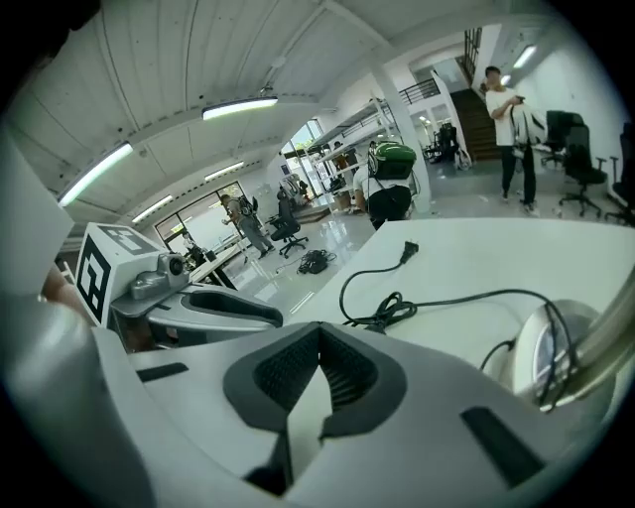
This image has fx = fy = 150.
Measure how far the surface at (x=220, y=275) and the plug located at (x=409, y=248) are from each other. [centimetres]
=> 186.3 cm.
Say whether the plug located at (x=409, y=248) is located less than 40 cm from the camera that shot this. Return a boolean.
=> True
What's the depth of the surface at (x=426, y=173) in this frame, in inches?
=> 84.1 in.
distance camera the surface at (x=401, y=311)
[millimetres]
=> 169 mm.
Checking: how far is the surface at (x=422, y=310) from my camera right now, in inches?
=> 6.3 in.
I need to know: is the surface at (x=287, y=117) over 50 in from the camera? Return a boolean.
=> True
